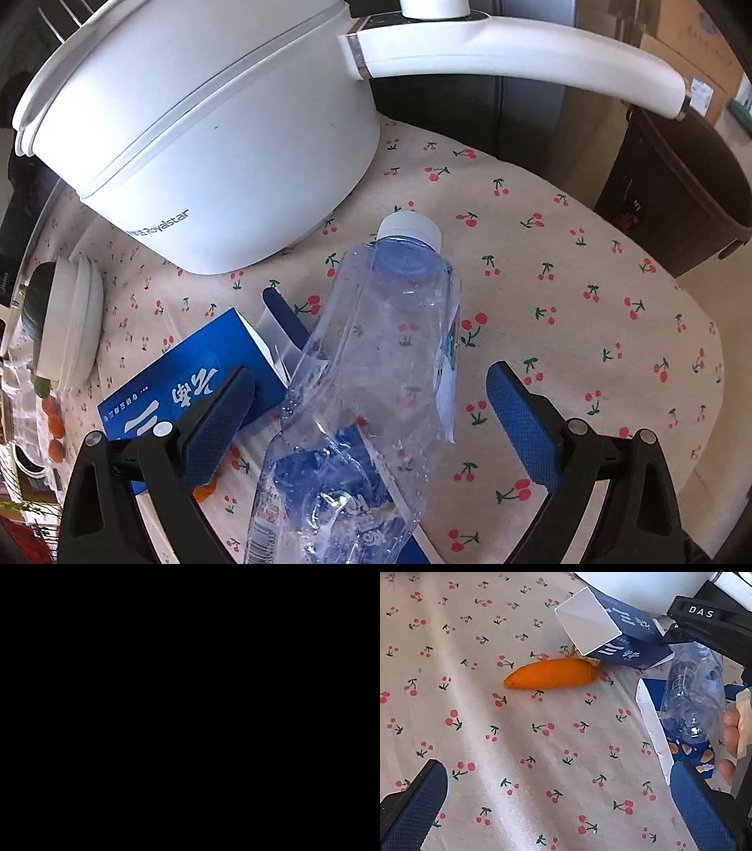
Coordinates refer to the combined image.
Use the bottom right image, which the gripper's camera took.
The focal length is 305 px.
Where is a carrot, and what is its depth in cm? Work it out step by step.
Location: (551, 674)
Edges: (506, 677), (598, 669)
Span in the image = √((598 - 506)² + (677 - 669)²) = 92 px
Actual span ≈ 8.1 cm
Depth = focal length · actual span / span in the image = 305 · 8.1 / 92 = 26.9 cm
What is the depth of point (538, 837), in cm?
18.0
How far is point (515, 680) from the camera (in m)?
0.243
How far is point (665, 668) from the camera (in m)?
0.331
